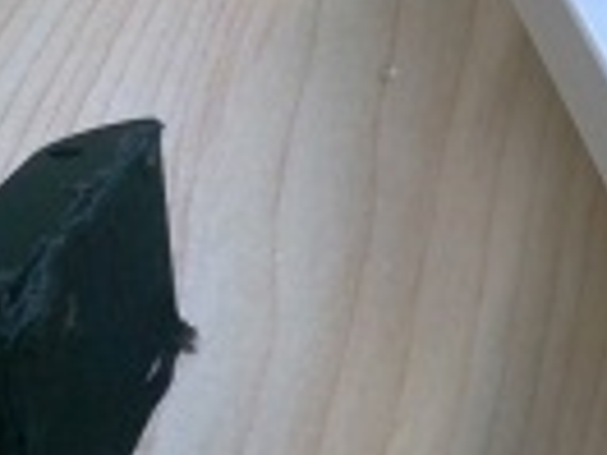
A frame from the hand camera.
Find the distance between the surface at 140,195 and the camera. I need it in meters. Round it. 0.10 m
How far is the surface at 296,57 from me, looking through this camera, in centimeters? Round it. 20 cm
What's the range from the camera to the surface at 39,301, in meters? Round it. 0.08 m
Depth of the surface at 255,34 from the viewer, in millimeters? 205 mm
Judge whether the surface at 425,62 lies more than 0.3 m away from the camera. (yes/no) No
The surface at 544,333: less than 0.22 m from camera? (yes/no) Yes
